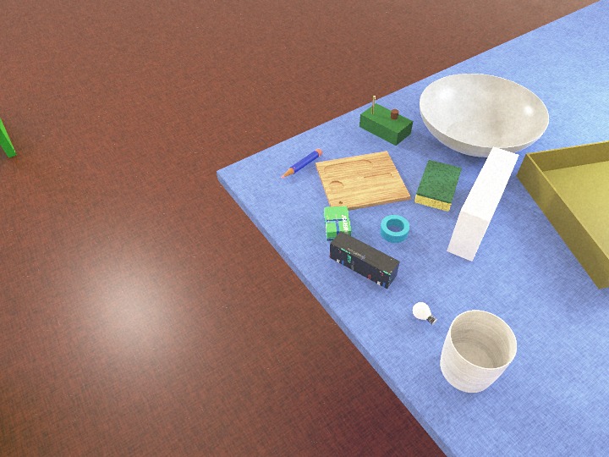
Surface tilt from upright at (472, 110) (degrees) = 55
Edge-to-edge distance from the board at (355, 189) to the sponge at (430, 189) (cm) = 0.9
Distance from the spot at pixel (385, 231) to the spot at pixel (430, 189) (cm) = 13.4
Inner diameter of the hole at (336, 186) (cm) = 3.0
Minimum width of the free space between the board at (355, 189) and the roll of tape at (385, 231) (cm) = 4.5
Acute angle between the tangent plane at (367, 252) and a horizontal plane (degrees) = 0
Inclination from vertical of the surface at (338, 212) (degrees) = 90
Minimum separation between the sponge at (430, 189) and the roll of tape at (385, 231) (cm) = 6.1
